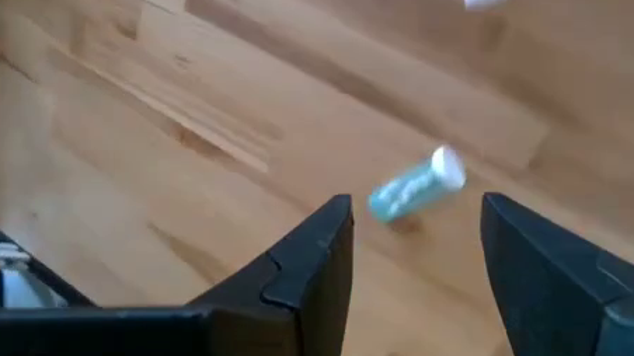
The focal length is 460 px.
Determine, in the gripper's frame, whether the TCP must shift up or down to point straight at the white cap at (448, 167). Down.
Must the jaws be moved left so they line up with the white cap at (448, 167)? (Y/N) N.
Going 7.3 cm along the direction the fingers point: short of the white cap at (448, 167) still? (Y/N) Y.
